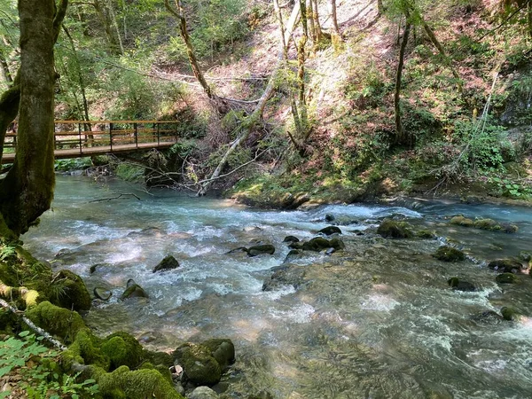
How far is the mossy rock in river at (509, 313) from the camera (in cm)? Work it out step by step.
Opposite edges: (500, 313), (519, 313)
Physical size ≈ 27.4 cm
Size in pixels = 519 - 500 = 19 px
Focal length ≈ 350 px
Distance from the camera = focal length · physical size / size in pixels = 350 · 27.4 / 19 = 504.7 cm
